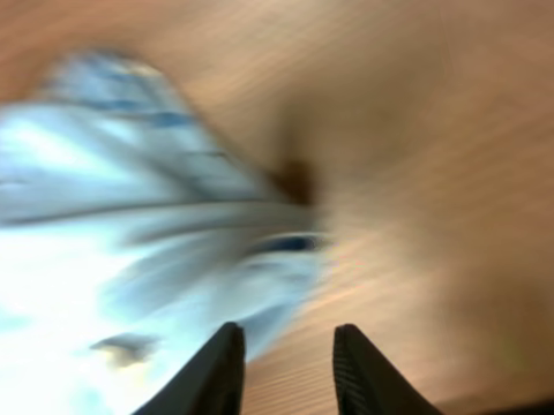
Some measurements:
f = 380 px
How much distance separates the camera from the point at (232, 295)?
around 18 cm
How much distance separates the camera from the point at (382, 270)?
around 22 cm
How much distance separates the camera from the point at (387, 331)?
around 24 cm
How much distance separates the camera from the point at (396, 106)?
around 19 cm
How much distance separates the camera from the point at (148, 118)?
around 19 cm
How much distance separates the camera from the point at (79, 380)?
around 19 cm
